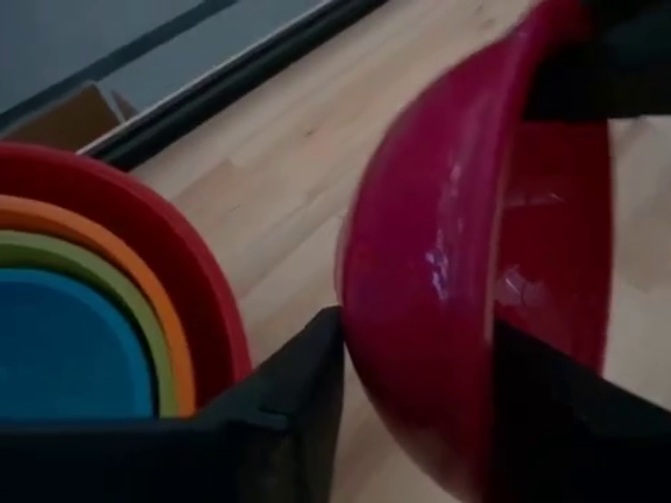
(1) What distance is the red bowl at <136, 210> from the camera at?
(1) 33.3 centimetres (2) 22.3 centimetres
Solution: 2
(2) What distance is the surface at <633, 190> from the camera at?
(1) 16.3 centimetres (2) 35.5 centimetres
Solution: 2
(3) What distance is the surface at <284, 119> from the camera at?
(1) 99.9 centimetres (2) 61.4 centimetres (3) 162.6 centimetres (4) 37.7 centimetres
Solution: 4
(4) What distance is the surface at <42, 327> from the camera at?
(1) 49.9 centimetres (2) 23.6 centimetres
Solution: 2
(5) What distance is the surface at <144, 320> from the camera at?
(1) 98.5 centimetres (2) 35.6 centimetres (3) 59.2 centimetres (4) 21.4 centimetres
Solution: 4
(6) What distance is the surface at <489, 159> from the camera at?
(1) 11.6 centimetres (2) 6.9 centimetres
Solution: 2
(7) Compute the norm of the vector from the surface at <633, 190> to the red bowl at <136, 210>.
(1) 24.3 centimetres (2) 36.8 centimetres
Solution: 2
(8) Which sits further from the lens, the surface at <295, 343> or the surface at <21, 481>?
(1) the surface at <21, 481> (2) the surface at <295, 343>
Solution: 2
